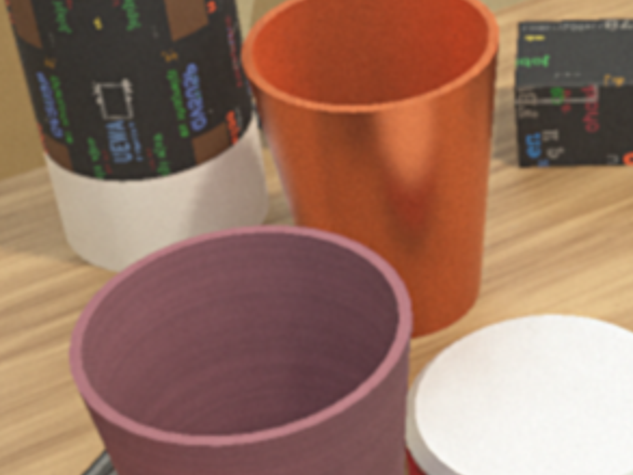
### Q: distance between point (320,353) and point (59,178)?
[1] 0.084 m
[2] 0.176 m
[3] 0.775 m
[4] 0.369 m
2

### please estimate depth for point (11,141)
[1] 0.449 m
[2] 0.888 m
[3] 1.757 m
2

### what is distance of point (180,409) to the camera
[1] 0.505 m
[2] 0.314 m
1

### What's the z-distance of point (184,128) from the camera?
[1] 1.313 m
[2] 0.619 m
2

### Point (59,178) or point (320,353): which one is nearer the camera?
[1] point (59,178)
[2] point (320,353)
2

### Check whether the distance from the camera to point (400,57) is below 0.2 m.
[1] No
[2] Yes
1

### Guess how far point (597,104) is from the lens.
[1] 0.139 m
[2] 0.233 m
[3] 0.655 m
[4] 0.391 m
3

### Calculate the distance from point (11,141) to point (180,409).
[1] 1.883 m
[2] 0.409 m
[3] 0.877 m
2

